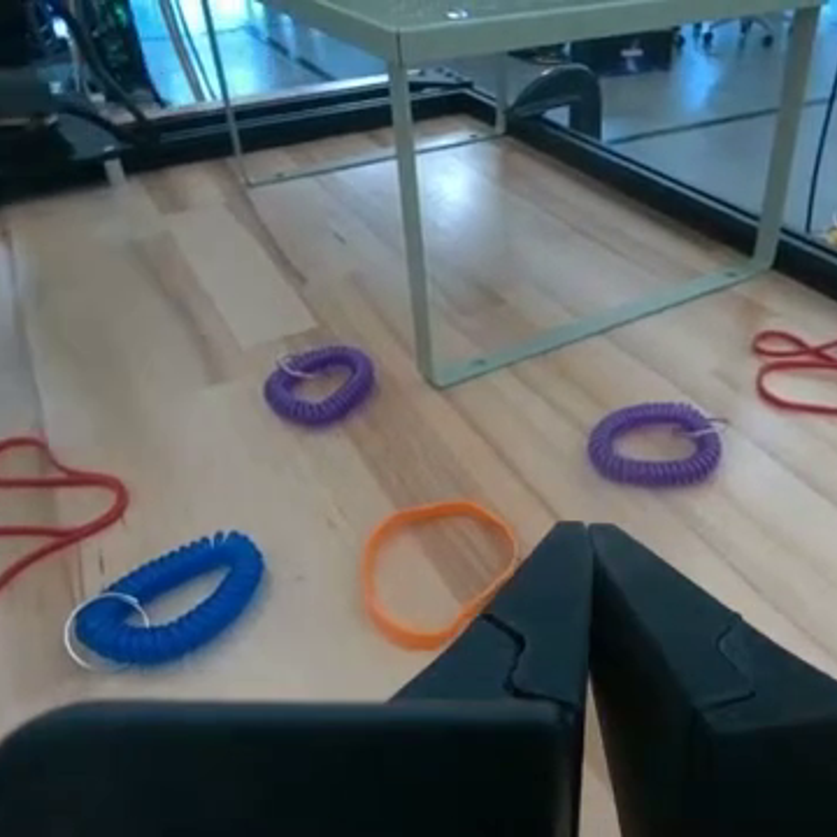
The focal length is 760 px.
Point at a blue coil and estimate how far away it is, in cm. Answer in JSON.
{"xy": [126, 642], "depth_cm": 23.0}
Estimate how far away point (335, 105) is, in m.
0.668
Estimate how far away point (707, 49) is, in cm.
449.6
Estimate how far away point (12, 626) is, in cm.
24.6
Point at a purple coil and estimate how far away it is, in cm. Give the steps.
Pixel: (680, 473)
Opposite edges: (589, 445), (719, 445)
Apparent size = 719 − 589 = 130 px
Actual size ≈ 5.3 cm
Distance = focal length × actual size ÷ apparent size = 760 × 5.3 ÷ 130 = 31.0 cm
